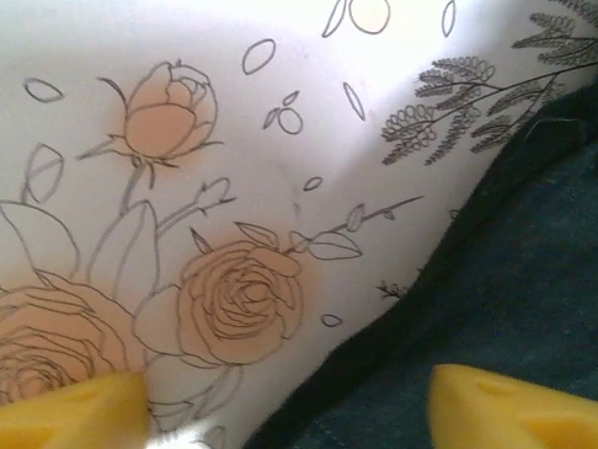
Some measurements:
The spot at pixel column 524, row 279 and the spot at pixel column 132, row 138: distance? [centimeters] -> distance from the spot at pixel column 524, row 279 to the spot at pixel column 132, row 138 is roughly 8.9 centimetres
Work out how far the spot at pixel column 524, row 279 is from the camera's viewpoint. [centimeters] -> The distance from the camera to the spot at pixel column 524, row 279 is 10.9 centimetres.
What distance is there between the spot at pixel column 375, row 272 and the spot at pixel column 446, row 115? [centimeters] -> As the crow flies, the spot at pixel column 375, row 272 to the spot at pixel column 446, row 115 is 3.8 centimetres.
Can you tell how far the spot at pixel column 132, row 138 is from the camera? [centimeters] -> From where the picture was taken, the spot at pixel column 132, row 138 is about 8.7 centimetres away.
